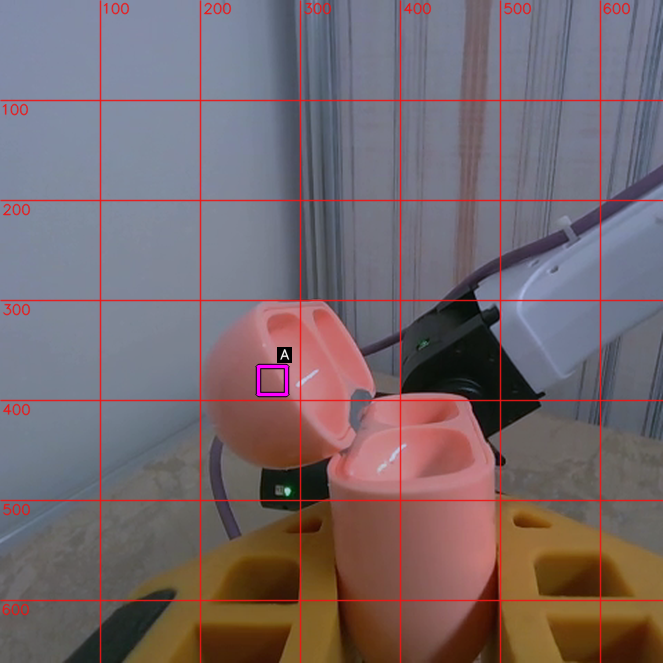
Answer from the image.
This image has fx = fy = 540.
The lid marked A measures 2.1cm across.
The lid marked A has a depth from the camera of 6.5cm.
